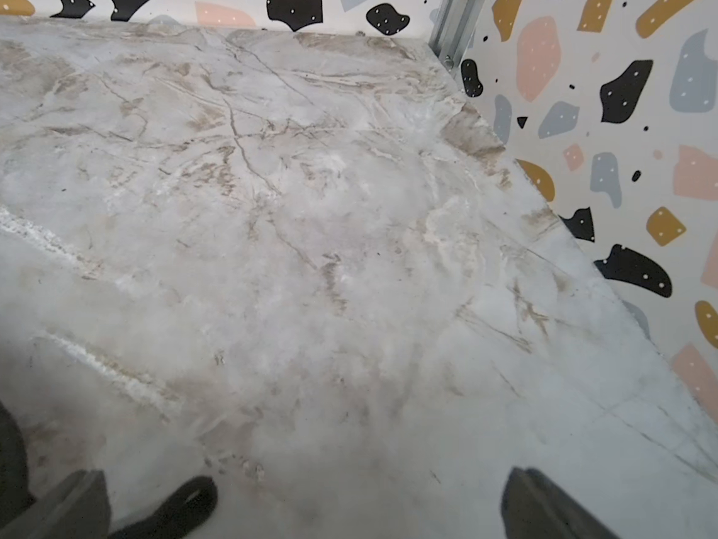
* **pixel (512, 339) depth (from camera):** 0.226 m.
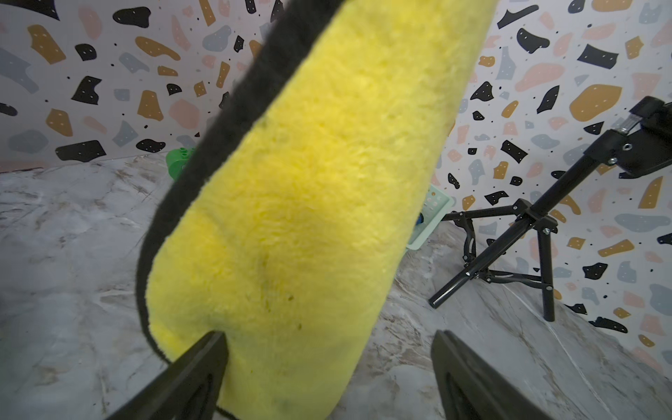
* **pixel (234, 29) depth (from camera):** 0.474 m.
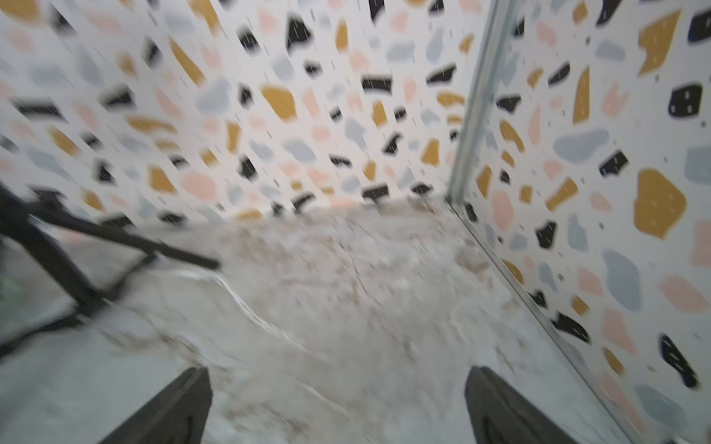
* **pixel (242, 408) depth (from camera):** 0.272 m.
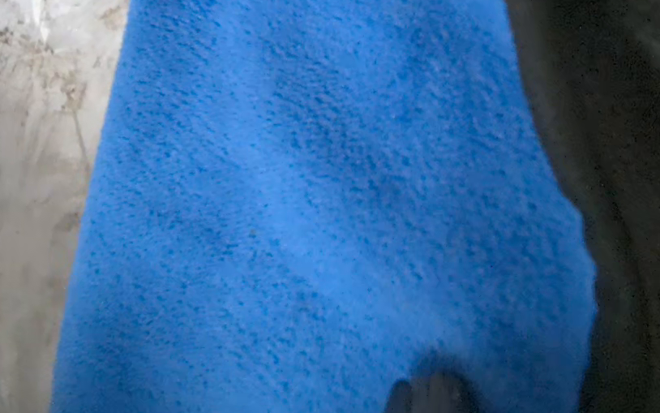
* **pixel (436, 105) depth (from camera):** 0.090 m.
